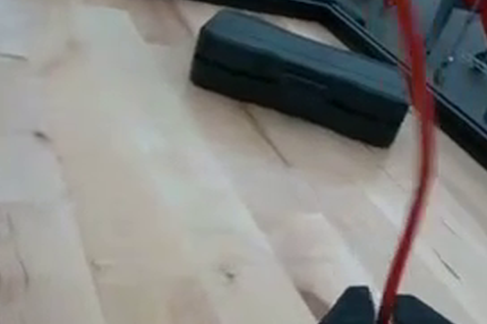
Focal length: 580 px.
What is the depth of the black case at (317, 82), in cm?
40.9
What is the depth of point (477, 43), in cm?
332.7
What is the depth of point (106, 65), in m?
0.395
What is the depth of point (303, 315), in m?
0.258
